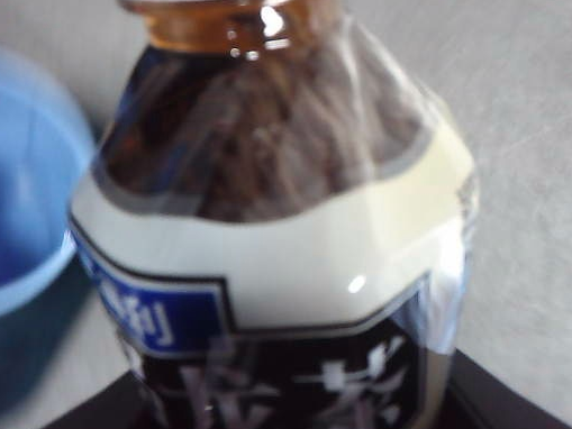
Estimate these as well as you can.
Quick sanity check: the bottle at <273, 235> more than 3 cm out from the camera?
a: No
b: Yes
b
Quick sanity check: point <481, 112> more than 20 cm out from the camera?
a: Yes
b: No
a
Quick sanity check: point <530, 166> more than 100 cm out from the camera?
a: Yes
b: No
b
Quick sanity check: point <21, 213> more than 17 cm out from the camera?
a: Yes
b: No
a
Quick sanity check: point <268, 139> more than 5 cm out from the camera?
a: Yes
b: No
a
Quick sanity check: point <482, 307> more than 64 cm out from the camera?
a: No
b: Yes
a
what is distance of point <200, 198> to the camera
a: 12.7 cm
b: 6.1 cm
b
